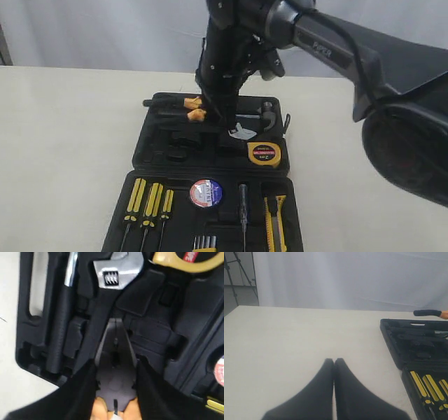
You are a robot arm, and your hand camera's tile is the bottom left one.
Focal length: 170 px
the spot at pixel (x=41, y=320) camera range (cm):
22.6
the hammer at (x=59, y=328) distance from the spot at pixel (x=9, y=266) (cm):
12.6
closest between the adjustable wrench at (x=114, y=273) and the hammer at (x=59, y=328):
adjustable wrench
